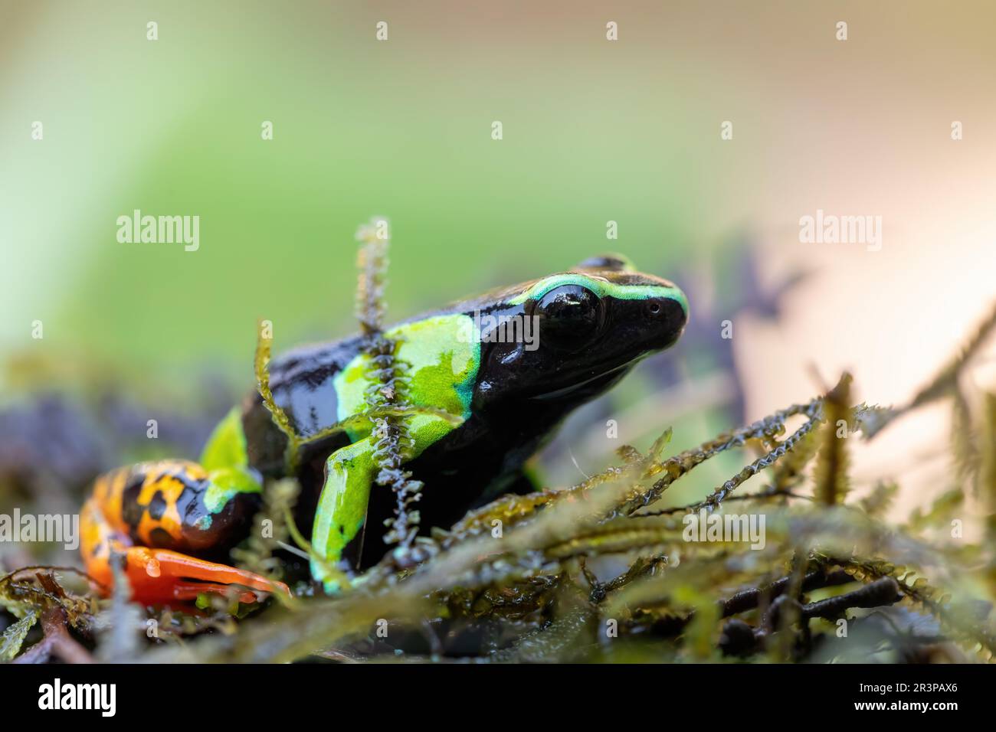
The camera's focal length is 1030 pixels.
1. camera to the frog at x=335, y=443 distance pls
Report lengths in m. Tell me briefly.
The frog at x=335, y=443 sits 0.049m from the camera.
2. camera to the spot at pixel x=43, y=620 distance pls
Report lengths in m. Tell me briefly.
The spot at pixel x=43, y=620 sits 0.043m from the camera.
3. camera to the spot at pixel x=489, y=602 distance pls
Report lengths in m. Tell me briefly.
The spot at pixel x=489, y=602 sits 0.040m from the camera.
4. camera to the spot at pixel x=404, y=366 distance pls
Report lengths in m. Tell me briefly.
The spot at pixel x=404, y=366 sits 0.047m from the camera.
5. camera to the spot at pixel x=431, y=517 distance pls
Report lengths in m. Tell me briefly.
The spot at pixel x=431, y=517 sits 0.051m from the camera.
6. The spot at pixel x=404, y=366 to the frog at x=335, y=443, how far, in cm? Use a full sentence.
In the real scene, the spot at pixel x=404, y=366 and the frog at x=335, y=443 are separated by 0.5cm, point to point.
